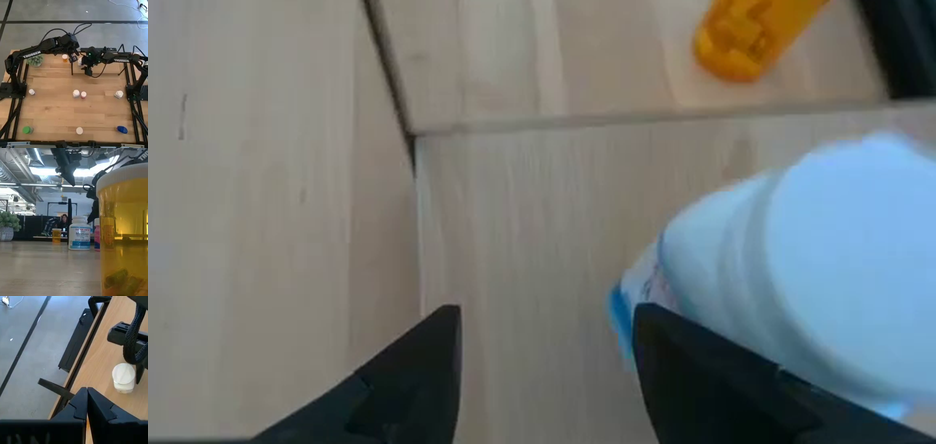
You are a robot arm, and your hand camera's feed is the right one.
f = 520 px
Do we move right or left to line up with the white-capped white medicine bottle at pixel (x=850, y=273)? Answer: Right.
